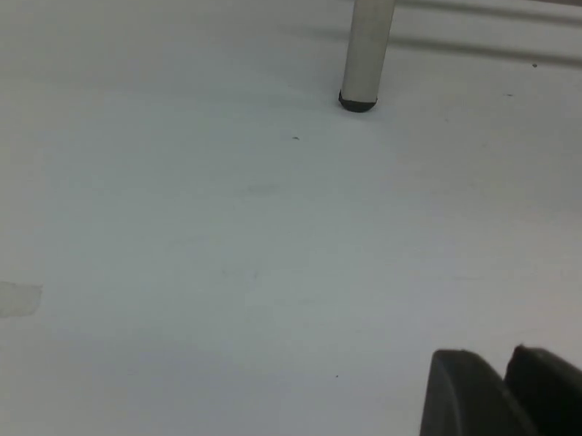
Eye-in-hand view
estimated depth of the spot at pixel 143,159 (cm) ... 34.9
closer to viewer the spot at pixel 163,241 vs the spot at pixel 50,334 ... spot at pixel 50,334
distance the spot at pixel 418,407 to the spot at pixel 143,159 (cm) ... 18.8
distant one of the spot at pixel 75,74, the spot at pixel 418,407 ... spot at pixel 75,74
depth reading for the spot at pixel 349,303 (cm) ... 28.9
direct distance the spot at pixel 349,303–the spot at pixel 163,241 (cm) ... 9.0
